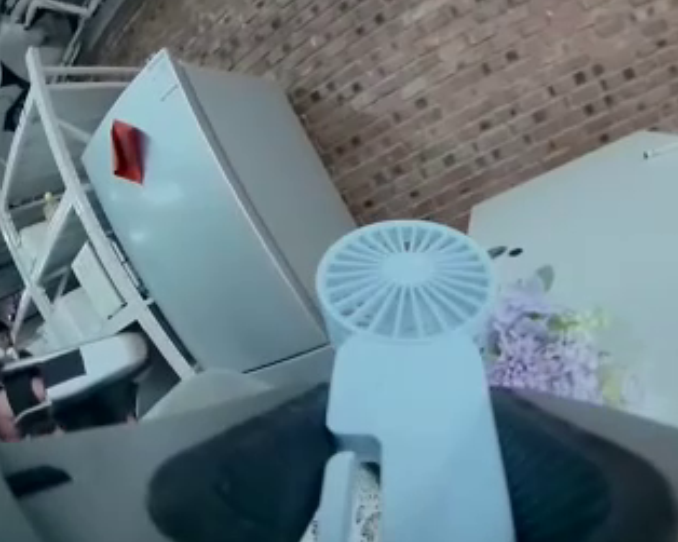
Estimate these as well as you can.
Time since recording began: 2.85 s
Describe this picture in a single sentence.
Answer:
A tilted indoor view shows a light blue handheld fan in front of the camera, with a pale fridge, a white metal rack, purple flowers and a brick-patterned surface behind it.
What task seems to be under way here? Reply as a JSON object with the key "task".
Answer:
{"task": "holding or moving a small handheld fan with the gripper"}
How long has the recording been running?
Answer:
The recording has been running for 2.85 s.
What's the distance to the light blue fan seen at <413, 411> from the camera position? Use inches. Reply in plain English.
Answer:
The distance between the lens and the light blue fan seen at <413, 411> is 3.9 inches.
